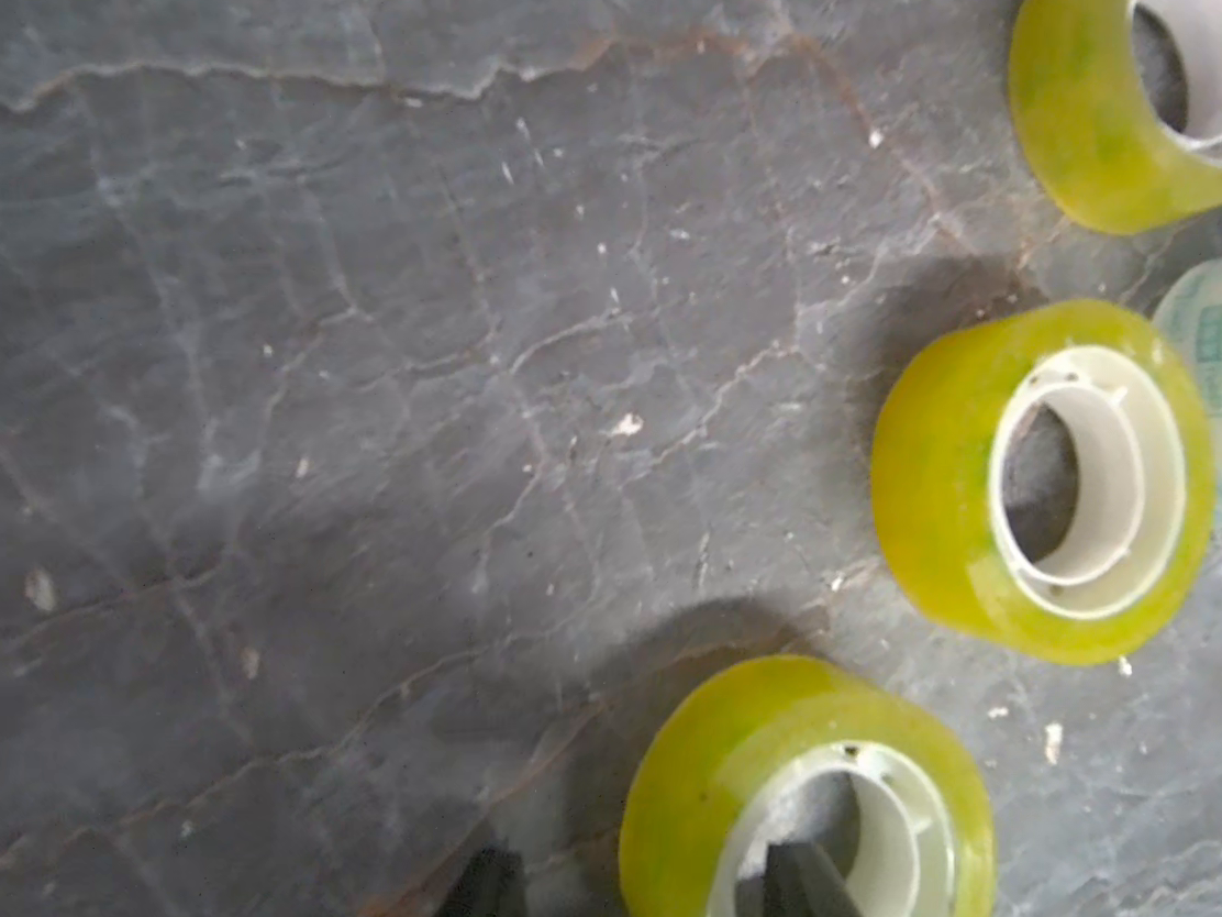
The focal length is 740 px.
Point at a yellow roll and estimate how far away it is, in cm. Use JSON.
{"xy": [1079, 361], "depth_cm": 10.6}
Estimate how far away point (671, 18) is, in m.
0.103
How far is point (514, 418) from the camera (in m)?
0.097
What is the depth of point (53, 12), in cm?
8.2
